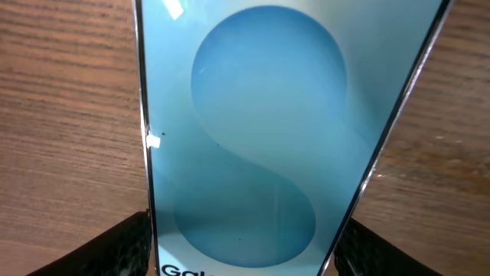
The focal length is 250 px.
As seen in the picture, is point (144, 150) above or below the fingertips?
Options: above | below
above

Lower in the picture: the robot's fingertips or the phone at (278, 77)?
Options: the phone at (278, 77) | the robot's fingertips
the robot's fingertips

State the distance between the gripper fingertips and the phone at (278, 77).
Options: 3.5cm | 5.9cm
5.9cm

